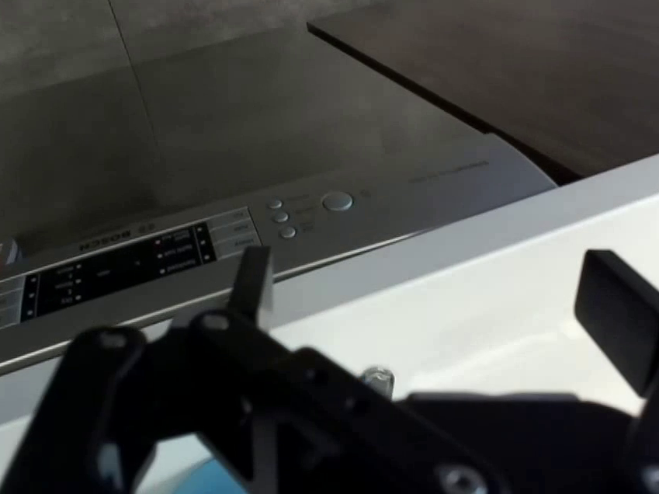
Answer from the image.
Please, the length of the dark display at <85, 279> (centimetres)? approximately 12 centimetres
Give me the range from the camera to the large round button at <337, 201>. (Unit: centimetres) approximately 39 centimetres
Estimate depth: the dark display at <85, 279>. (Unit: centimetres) approximately 36 centimetres
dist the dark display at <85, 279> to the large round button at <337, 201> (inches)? approximately 7 inches
